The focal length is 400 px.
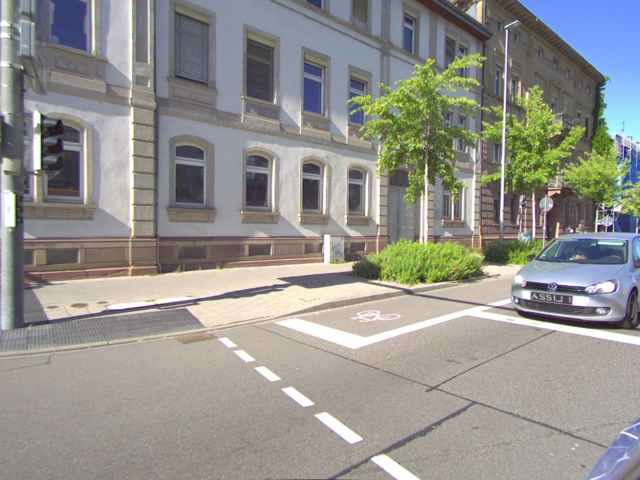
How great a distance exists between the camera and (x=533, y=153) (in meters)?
18.2

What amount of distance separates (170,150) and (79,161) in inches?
93.3

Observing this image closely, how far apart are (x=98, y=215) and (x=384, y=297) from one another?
24.7 ft

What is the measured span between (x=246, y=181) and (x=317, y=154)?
324 centimetres

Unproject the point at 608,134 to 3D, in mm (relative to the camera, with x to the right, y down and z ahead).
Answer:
(25689, -9045, 35581)

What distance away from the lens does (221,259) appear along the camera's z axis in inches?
498

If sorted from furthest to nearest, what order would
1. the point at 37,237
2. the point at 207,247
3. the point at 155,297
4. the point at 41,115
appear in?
1. the point at 207,247
2. the point at 37,237
3. the point at 155,297
4. the point at 41,115

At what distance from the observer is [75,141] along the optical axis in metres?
9.97

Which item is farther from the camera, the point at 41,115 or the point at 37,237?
the point at 37,237

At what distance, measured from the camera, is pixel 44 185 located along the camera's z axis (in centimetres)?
958

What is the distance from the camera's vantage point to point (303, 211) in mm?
14736

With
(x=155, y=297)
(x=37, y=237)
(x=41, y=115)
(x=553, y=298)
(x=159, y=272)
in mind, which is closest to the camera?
(x=41, y=115)

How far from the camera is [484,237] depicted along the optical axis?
2332 centimetres

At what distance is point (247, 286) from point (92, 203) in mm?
4549

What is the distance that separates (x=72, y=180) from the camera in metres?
9.97

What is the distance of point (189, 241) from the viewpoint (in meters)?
11.9

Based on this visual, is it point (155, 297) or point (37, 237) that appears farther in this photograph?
point (37, 237)

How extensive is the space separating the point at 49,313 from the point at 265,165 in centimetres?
847

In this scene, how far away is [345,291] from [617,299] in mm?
4886

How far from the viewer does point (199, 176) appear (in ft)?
40.4

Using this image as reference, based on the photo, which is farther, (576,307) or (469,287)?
(469,287)

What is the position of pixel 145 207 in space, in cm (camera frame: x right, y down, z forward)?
(-478, -86, 1084)

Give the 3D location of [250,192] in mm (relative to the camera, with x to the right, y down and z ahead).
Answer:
(-2368, -1561, 13507)
